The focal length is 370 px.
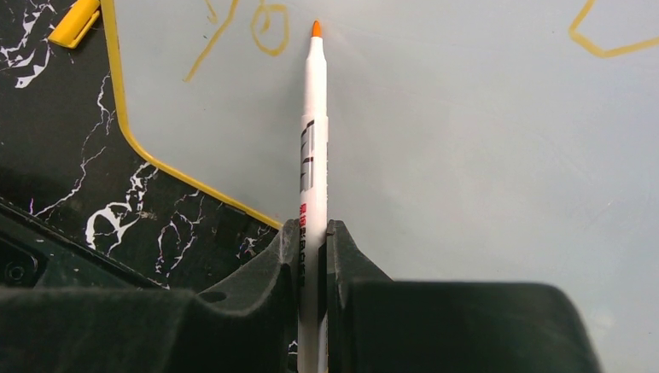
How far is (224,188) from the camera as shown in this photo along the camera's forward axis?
224mm

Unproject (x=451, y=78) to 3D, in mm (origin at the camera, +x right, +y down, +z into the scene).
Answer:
(45, -40, 134)

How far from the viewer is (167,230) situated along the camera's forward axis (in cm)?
25.4

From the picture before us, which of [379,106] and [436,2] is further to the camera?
[379,106]

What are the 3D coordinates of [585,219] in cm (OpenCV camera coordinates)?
(11.0, 1.4, 15.7)

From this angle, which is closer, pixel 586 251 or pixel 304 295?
pixel 304 295

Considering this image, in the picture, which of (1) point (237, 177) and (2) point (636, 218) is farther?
(1) point (237, 177)

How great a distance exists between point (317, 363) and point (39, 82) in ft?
0.903

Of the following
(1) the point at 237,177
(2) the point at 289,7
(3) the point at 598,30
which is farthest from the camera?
(1) the point at 237,177

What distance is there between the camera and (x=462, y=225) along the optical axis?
7.15 inches

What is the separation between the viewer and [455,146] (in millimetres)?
153

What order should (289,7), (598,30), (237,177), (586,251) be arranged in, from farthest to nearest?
1. (237,177)
2. (586,251)
3. (289,7)
4. (598,30)

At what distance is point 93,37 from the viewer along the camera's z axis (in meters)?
0.262

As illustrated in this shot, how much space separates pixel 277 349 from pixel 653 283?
0.185 m

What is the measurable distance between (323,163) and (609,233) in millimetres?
129

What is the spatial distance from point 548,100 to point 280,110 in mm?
108

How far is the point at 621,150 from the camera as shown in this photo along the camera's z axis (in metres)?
0.132

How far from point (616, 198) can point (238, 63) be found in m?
0.165

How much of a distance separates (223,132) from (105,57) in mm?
139

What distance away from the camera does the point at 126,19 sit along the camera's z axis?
6.46 inches

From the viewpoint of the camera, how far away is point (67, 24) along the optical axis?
0.251 meters

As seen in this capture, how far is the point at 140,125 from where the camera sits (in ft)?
0.692

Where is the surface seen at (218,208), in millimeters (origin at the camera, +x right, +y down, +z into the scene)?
(-77, 15, 257)
